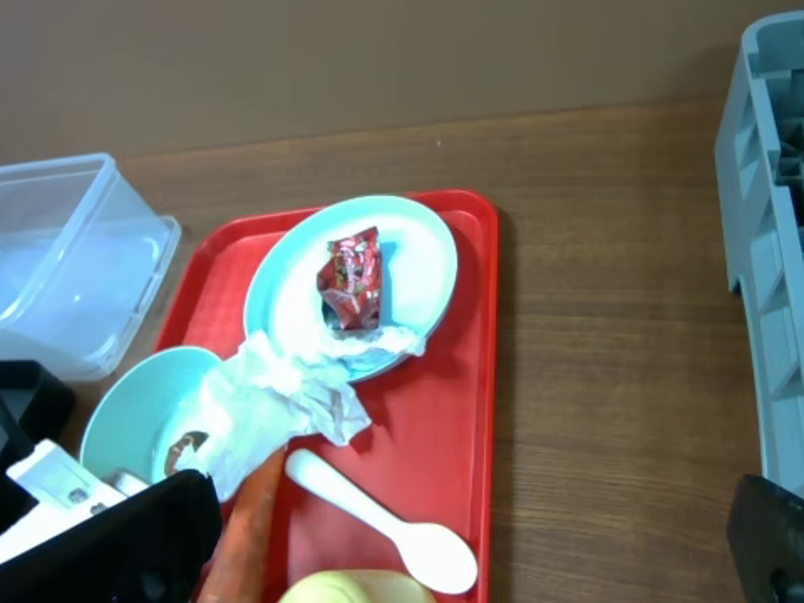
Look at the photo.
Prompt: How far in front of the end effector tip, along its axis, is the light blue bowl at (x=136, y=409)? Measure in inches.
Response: 10.5 inches

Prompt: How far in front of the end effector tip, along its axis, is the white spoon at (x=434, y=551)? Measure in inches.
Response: 6.2 inches

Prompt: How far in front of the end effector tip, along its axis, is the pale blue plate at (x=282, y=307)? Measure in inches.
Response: 13.7 inches

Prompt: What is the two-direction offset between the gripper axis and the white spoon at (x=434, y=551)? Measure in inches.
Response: left: 0.8 inches, down: 7.8 inches

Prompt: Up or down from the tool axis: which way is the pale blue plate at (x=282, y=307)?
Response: down

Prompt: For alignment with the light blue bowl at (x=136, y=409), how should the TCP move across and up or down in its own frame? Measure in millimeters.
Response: left: 257 millimeters, down: 177 millimeters

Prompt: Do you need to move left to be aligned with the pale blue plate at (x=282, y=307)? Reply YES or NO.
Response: YES

